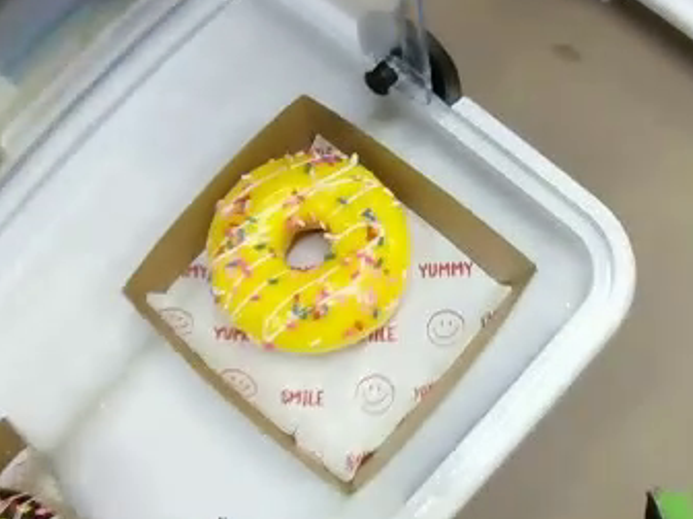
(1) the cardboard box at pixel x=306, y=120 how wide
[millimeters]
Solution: 147
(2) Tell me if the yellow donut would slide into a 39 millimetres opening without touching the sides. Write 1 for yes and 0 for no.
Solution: 0
